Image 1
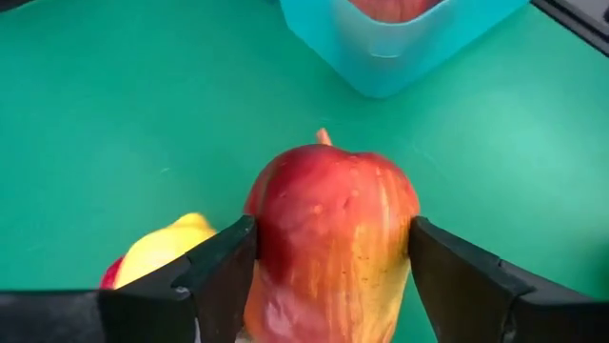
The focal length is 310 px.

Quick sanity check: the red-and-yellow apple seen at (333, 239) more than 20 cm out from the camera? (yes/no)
no
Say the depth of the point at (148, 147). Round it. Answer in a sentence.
The camera is separated from the point at (148, 147) by 21 cm.
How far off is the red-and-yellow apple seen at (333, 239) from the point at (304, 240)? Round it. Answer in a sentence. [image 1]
The point at (304, 240) and the red-and-yellow apple seen at (333, 239) are 1 cm apart.
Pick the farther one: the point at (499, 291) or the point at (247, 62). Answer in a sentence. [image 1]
Given the point at (499, 291) and the point at (247, 62), the farther one from the lens is the point at (247, 62).
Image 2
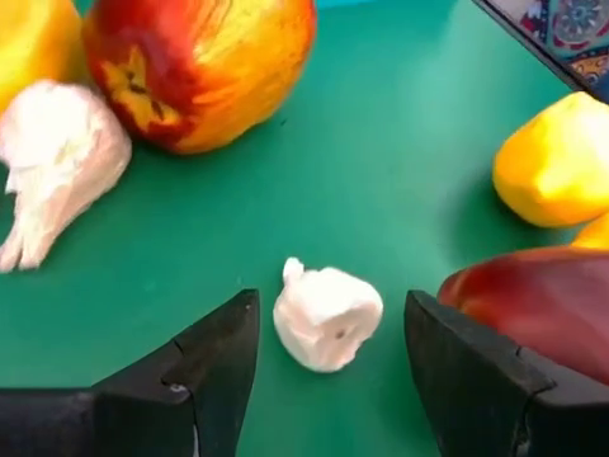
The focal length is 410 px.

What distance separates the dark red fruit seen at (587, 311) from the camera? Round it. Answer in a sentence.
The scene depth at the dark red fruit seen at (587, 311) is 10 cm.
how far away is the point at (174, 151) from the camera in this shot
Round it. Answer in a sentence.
The camera sees the point at (174, 151) at a depth of 15 cm.
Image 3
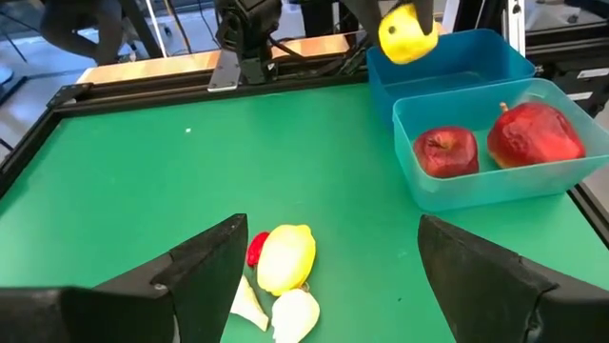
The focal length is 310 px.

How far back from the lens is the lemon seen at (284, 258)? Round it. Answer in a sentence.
Measured from the camera, the lemon seen at (284, 258) is 28 cm away.
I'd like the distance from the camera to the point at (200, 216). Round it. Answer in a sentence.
The point at (200, 216) lies at roughly 38 cm from the camera.
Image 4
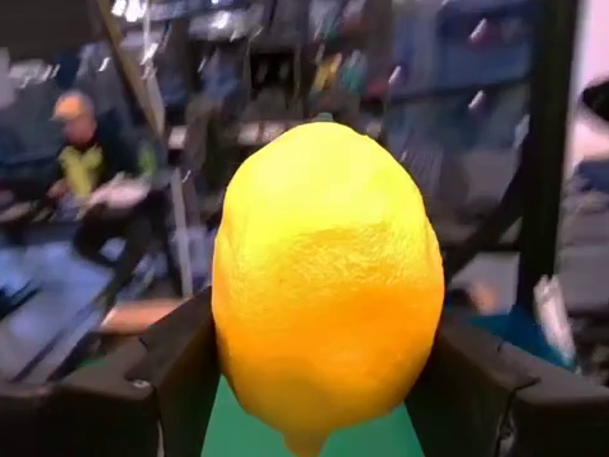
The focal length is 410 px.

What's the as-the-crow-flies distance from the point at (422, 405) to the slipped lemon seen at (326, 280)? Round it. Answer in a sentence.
The point at (422, 405) and the slipped lemon seen at (326, 280) sit about 4 cm from each other.
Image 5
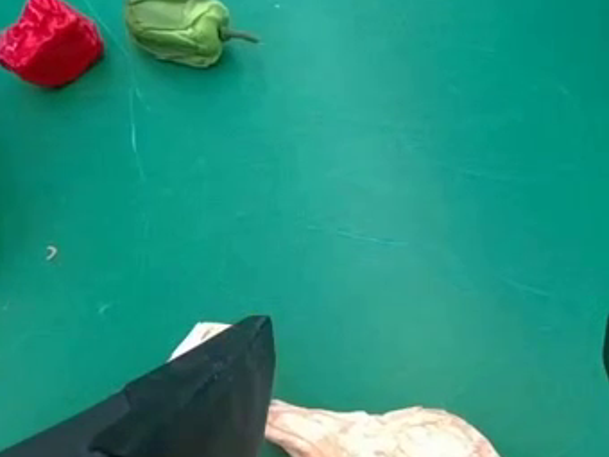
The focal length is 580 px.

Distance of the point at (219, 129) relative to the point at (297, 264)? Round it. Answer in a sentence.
The segment joining the point at (297, 264) and the point at (219, 129) has a length of 6 cm.
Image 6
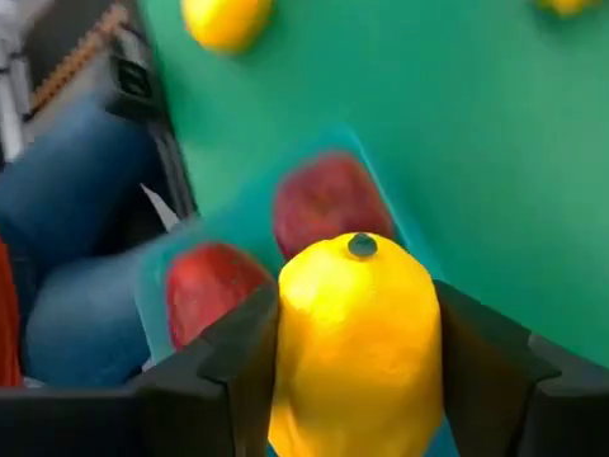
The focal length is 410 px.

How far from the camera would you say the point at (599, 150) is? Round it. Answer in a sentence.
Looking through the camera, the point at (599, 150) is about 20 cm away.
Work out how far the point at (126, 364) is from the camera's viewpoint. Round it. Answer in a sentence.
The depth of the point at (126, 364) is 62 cm.
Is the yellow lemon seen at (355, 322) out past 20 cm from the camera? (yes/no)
no
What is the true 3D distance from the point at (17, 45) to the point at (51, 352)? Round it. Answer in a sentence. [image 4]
The estimated distance from the point at (51, 352) to the point at (17, 45) is 240 cm.
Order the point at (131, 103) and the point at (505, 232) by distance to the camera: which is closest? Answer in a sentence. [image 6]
In the comparison between the point at (131, 103) and the point at (505, 232), the closer to the camera is the point at (505, 232).
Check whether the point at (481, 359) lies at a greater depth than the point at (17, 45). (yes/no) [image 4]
no
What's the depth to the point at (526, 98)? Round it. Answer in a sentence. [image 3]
The z-distance from the camera to the point at (526, 98) is 37 cm.
